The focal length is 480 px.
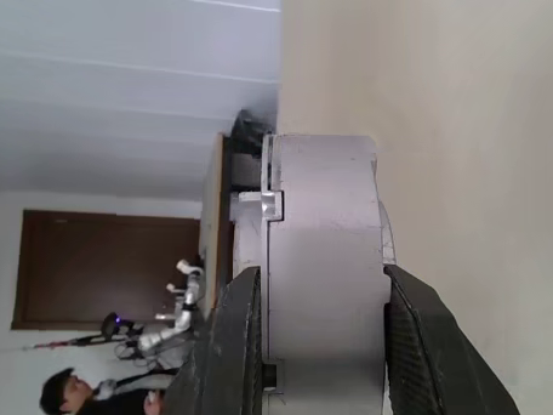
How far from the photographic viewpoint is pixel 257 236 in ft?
0.32

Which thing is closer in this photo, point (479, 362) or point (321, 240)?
point (479, 362)

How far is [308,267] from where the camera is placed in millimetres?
91

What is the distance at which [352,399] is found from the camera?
3.58 inches

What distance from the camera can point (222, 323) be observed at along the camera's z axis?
76 mm

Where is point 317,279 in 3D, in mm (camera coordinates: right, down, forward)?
(8, 14, 90)

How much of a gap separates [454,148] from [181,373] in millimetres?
218

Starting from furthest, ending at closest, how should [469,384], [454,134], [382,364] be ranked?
[454,134] → [382,364] → [469,384]

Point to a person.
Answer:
[108, 410]

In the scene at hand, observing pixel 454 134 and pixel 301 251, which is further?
pixel 454 134

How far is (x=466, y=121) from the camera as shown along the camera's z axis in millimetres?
243

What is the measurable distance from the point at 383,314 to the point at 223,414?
3.8 centimetres

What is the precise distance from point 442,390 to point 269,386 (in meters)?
0.03

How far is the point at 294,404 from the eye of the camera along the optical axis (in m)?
0.09

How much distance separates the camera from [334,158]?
104 mm

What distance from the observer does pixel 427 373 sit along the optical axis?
0.07 meters

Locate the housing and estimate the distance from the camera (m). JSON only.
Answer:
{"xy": [324, 285], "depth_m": 0.090}

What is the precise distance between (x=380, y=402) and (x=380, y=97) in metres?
0.28

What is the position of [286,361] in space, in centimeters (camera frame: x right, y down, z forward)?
(0.2, 2.9, 8.9)
